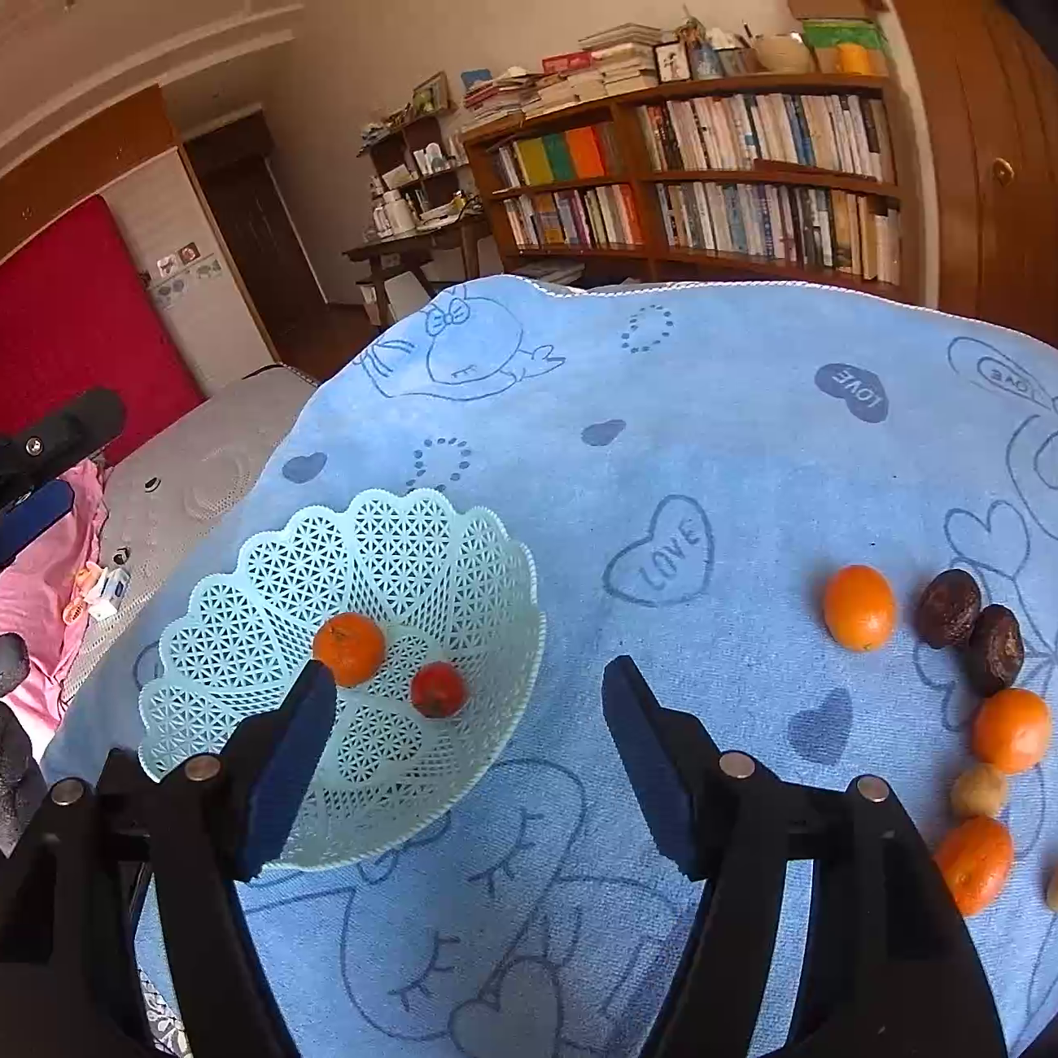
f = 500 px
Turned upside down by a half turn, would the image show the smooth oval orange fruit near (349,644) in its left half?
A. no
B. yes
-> A. no
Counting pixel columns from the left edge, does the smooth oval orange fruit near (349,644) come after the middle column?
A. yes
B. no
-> B. no
